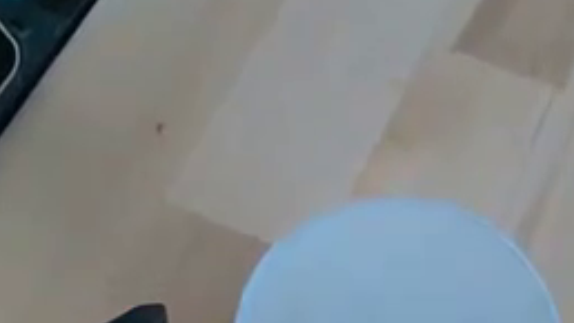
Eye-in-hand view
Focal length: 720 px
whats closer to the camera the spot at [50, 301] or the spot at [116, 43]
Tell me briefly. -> The spot at [50, 301] sits closer.
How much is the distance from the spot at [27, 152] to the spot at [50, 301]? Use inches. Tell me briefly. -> My estimate is 1.7 in.
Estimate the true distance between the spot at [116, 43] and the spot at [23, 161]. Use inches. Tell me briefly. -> 1.7 in
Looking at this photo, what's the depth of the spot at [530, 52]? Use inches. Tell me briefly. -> It's about 7.5 in away.
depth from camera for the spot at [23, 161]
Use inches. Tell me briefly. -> Close to 7.6 in.
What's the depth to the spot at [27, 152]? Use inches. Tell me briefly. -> 7.6 in.
